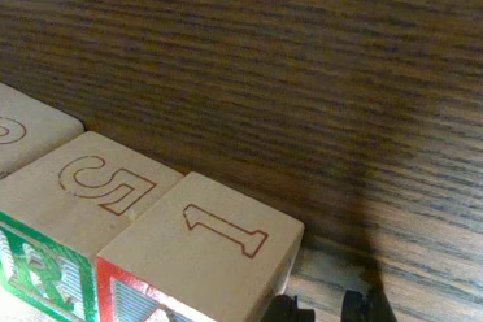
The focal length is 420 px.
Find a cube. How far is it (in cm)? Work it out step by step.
Pixel: (194, 269)
Endpoints: (121, 233), (260, 315)
Size in the image = √((260 - 121)² + (315 - 233)²) = 161 px
Actual size ≈ 3.0 cm
Distance = focal length × actual size / size in the image = 420 × 3.0 / 161 = 7.8 cm
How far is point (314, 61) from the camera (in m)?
0.073
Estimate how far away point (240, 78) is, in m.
0.081
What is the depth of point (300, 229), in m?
0.091
